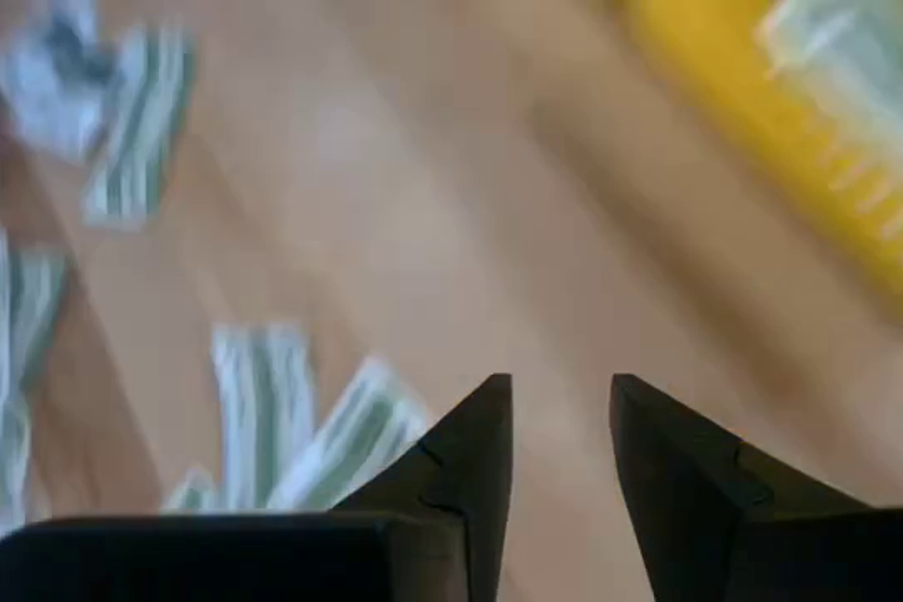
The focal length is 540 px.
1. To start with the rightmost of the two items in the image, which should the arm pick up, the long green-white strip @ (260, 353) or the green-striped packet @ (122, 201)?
The long green-white strip.
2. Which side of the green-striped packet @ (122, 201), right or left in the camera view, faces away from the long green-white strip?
Left.
